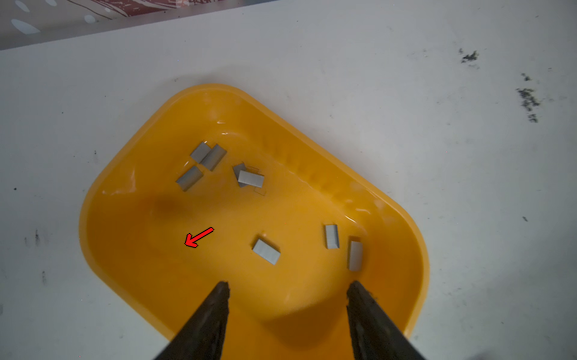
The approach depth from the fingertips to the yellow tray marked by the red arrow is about ninety-two millimetres.
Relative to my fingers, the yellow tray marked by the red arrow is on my left.
